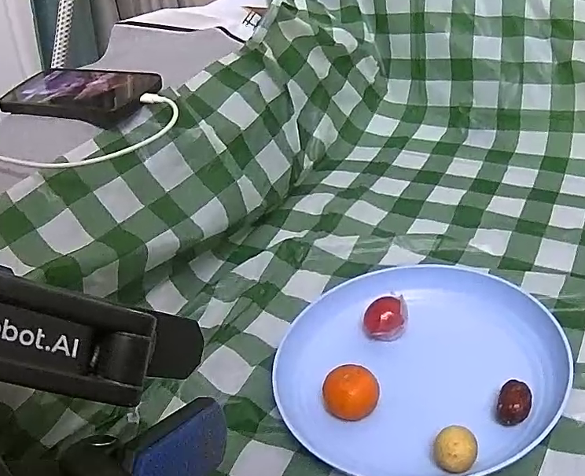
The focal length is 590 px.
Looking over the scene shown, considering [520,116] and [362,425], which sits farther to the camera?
[520,116]

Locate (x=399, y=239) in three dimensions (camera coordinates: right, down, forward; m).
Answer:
(0.096, 0.001, 0.524)

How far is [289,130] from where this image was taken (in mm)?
610

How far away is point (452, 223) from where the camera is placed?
537 millimetres

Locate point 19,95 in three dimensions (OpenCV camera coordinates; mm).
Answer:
(-269, -136, 514)

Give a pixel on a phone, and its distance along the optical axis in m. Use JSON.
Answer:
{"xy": [81, 94], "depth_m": 0.498}

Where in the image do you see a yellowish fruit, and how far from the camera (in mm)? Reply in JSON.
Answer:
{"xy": [456, 448], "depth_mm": 318}

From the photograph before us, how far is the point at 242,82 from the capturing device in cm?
57.6

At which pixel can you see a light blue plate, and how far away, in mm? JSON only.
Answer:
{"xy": [486, 300], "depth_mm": 429}

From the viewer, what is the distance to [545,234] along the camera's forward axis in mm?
499

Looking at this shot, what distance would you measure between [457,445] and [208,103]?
14.86 inches

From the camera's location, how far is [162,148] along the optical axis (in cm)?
49.2

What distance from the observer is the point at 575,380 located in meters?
0.36

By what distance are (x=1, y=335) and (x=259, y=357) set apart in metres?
0.34

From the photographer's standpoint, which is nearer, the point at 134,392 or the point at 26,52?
the point at 134,392

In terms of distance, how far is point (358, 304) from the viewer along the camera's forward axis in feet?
1.49

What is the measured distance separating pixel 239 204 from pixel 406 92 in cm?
31.2

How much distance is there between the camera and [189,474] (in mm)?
113

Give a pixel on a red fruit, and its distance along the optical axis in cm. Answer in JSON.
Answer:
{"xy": [385, 316], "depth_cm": 42.1}

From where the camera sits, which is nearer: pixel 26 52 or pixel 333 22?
pixel 333 22

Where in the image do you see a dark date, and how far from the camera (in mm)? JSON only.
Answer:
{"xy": [513, 400], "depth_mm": 339}

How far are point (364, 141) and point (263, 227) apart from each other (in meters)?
0.20
